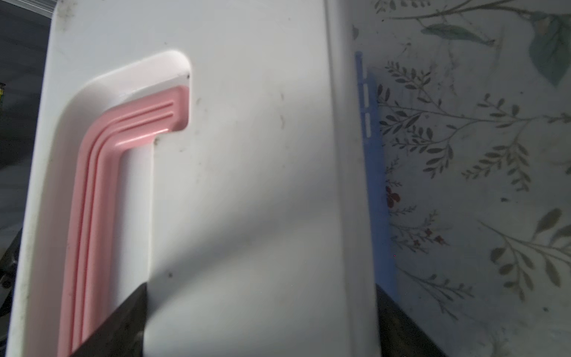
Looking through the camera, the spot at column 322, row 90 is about 79 mm away.
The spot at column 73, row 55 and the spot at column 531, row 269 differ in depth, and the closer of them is the spot at column 73, row 55.
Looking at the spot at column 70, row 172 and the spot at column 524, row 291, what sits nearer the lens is the spot at column 70, row 172.
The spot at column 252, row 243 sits 79 mm from the camera.
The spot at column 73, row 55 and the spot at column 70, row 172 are 47 mm apart.
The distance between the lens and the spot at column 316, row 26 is 81 mm.
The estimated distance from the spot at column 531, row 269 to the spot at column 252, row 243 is 154 mm.
